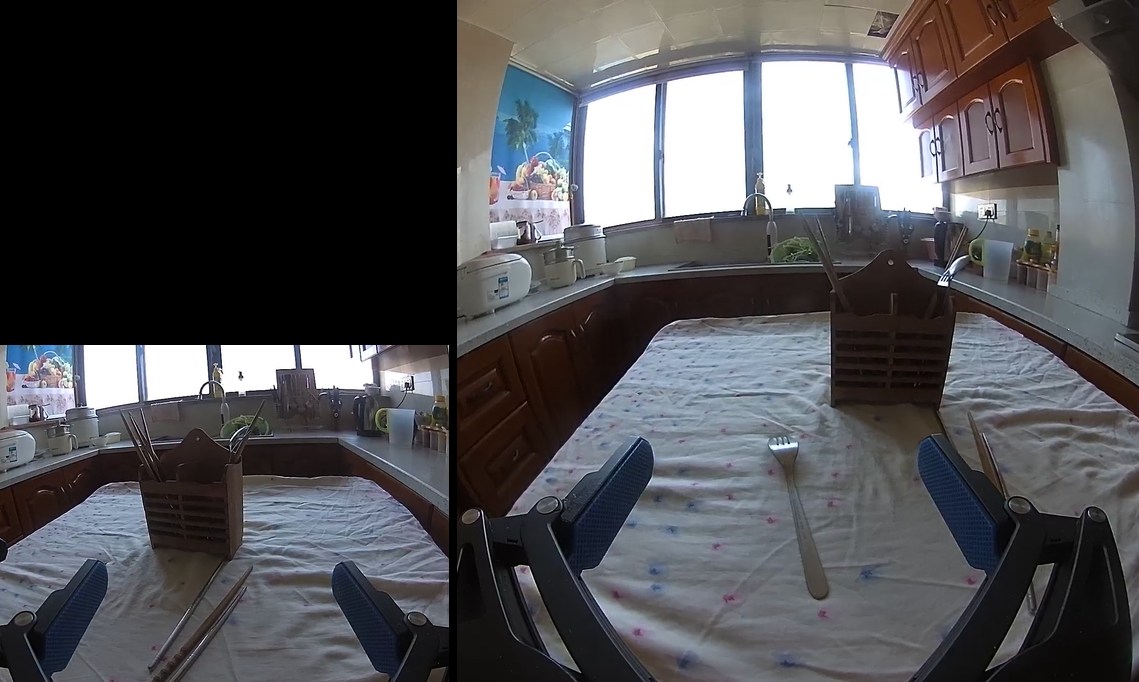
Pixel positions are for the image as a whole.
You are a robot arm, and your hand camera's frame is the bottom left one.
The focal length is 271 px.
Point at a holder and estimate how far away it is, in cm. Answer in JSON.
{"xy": [193, 505], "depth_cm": 38.6}
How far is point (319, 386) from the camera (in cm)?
190.9
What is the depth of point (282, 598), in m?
0.288
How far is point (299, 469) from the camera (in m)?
1.394
